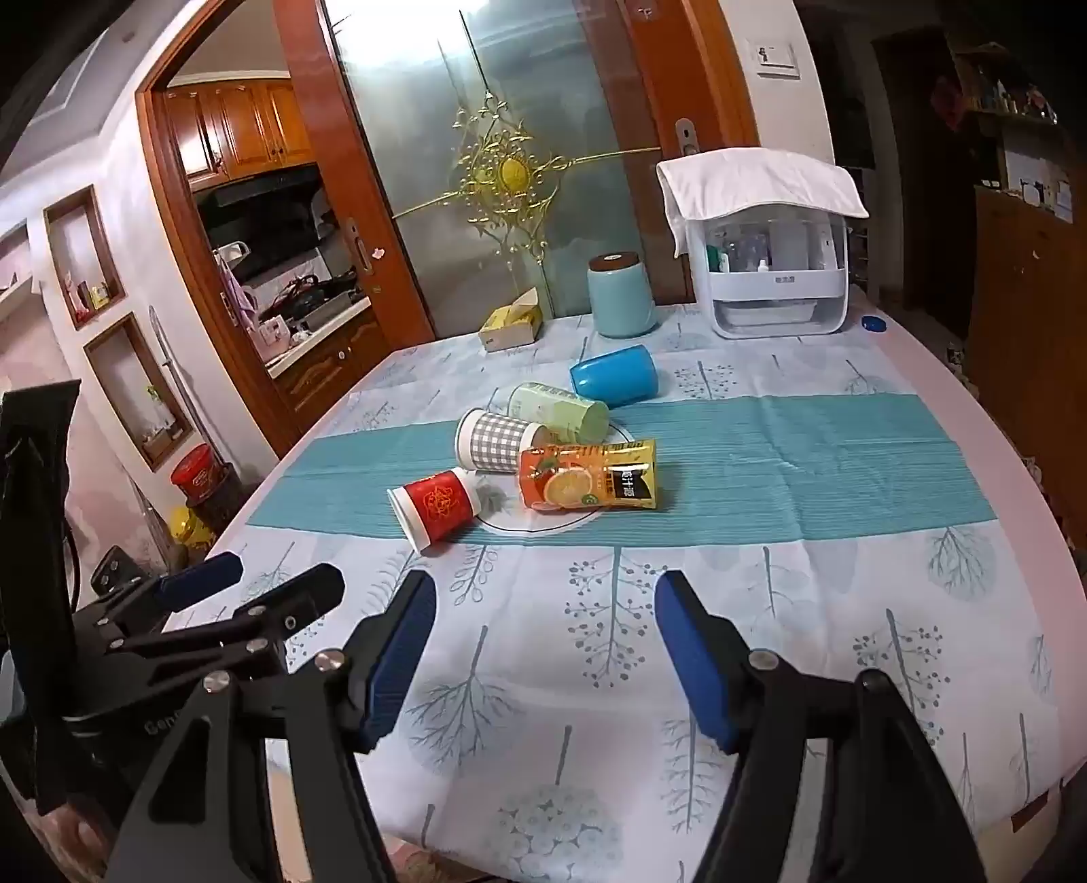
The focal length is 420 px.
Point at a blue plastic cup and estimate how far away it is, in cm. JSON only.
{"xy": [615, 377], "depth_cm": 49.7}
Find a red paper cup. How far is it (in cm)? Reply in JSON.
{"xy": [439, 507], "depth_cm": 37.4}
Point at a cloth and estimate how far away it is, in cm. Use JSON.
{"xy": [761, 183], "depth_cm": 41.5}
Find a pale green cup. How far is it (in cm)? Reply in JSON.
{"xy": [561, 411], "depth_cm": 44.6}
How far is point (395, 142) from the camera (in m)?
0.664
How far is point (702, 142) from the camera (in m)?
0.554
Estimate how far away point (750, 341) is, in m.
0.581
